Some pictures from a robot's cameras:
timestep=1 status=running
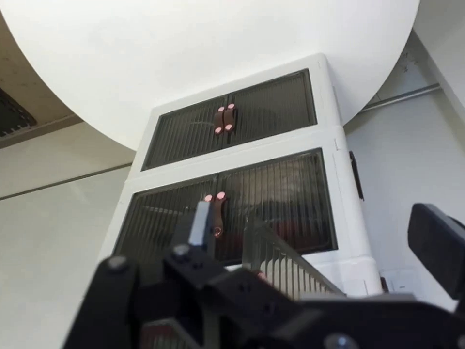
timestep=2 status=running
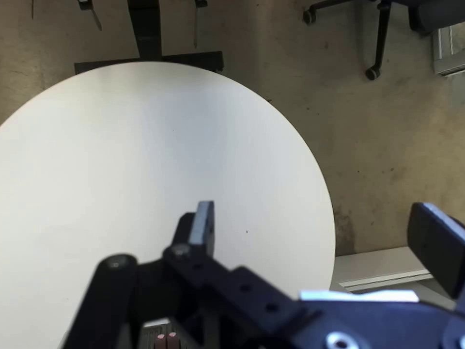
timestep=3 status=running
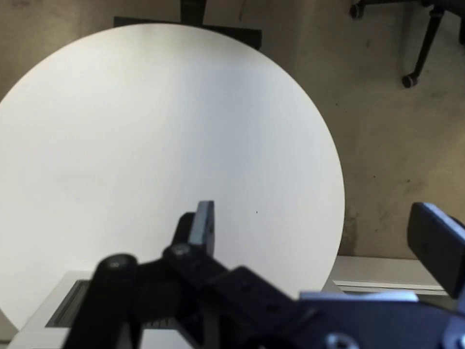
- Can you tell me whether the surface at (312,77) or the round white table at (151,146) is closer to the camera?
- the round white table at (151,146)
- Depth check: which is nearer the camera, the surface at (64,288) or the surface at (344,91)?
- the surface at (64,288)
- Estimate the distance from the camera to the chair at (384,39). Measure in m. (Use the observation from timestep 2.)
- 1.56 meters
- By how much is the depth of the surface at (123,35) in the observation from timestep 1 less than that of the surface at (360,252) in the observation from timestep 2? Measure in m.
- 0.94 meters
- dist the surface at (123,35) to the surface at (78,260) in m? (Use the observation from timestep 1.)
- 0.70 meters
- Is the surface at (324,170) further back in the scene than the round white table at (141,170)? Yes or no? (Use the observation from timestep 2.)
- yes
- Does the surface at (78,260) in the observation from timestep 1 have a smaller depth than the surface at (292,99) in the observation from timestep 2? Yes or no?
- yes
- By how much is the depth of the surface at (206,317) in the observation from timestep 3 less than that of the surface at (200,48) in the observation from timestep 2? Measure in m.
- 1.46 meters
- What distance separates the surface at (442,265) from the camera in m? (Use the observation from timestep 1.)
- 0.13 meters
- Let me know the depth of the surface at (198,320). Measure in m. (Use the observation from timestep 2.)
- 0.11 meters
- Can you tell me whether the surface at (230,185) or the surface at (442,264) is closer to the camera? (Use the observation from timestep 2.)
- the surface at (442,264)
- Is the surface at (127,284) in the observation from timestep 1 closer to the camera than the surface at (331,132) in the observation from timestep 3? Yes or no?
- yes
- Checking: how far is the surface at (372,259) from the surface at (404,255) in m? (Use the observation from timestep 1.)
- 0.31 meters
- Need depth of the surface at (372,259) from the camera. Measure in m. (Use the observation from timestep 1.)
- 0.44 meters
